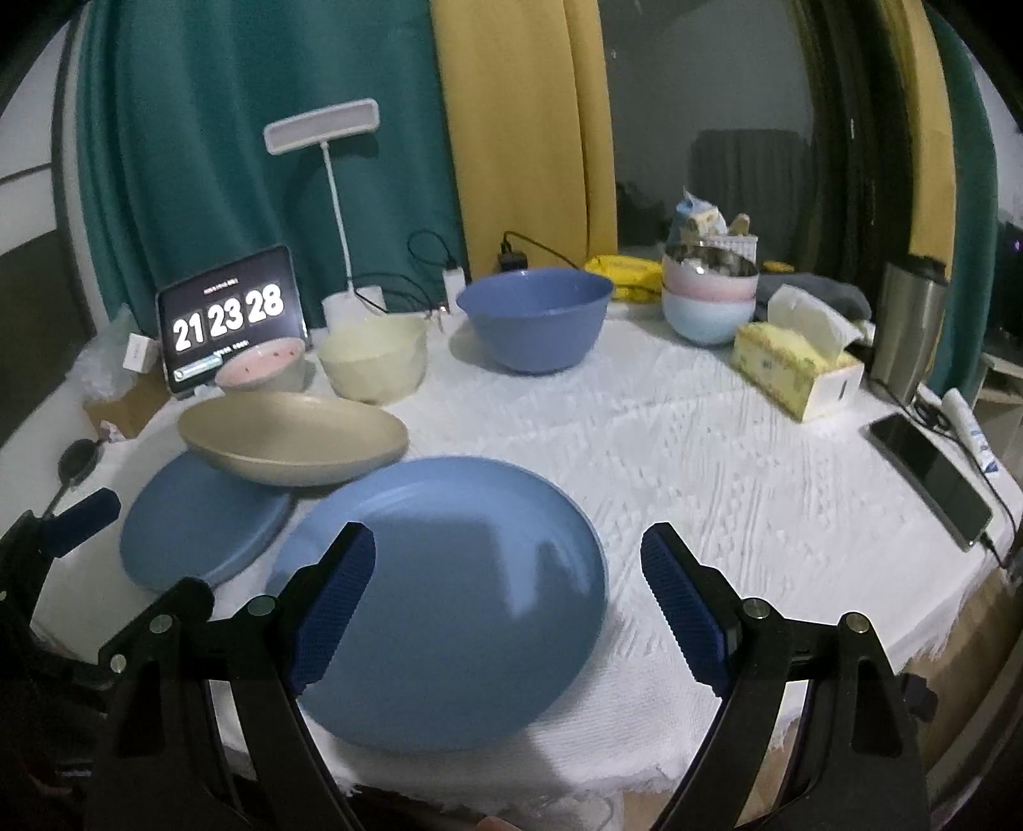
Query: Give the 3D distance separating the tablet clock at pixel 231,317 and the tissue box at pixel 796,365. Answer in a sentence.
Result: A straight line from the tablet clock to the tissue box would be 70.4cm long.
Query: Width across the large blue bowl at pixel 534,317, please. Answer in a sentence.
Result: The large blue bowl at pixel 534,317 is roughly 12.8cm across.
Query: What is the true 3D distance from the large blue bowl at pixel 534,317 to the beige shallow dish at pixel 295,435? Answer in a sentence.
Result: Between the large blue bowl at pixel 534,317 and the beige shallow dish, the distance is 23.7cm.
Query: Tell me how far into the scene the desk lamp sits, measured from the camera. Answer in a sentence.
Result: The desk lamp appears at a camera distance of 35.9cm.
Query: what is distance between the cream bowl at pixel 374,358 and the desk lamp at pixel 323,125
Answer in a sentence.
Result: The Euclidean distance from the cream bowl at pixel 374,358 to the desk lamp measures 34.0cm.
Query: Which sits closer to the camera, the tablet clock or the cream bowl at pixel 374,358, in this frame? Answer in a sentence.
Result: Measured from the camera, the closer of the tablet clock and the cream bowl at pixel 374,358 is the cream bowl.
